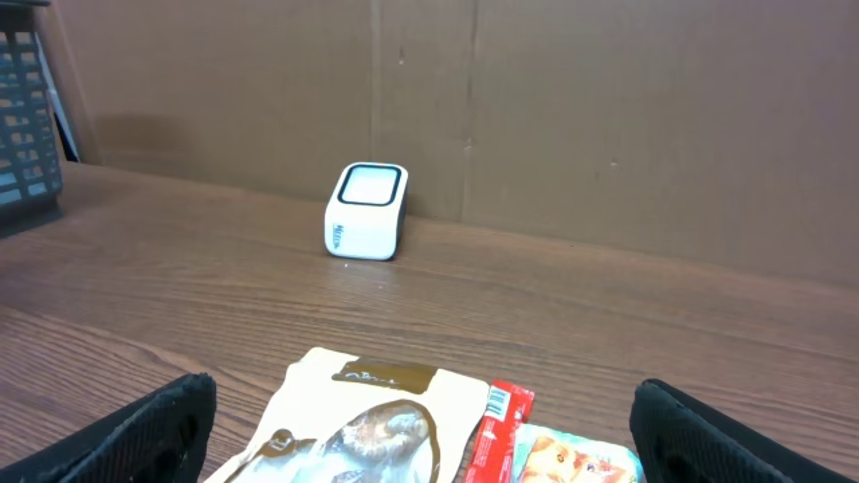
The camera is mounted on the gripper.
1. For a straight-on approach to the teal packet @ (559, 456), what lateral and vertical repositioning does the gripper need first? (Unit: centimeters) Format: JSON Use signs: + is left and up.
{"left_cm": -7.2, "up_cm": -13.6}
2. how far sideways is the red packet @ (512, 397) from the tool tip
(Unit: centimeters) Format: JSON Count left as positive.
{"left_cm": -6.4}
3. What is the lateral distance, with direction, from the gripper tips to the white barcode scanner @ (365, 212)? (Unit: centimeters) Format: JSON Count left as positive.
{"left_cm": 7.4}
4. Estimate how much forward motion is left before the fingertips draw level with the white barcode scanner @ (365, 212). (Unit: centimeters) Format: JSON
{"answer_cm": 41.1}
